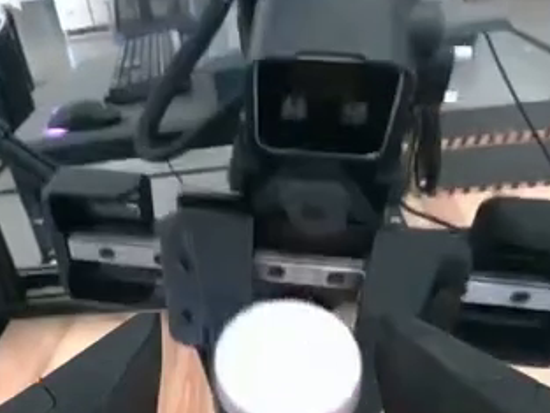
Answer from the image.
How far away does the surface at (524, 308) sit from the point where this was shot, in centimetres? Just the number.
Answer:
20.0
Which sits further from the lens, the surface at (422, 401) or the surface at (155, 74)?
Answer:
surface at (155, 74)
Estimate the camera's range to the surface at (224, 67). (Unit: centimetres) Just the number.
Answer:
87.6
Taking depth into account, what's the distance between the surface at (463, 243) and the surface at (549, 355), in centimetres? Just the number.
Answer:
6.9
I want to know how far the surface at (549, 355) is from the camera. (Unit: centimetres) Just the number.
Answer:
20.5
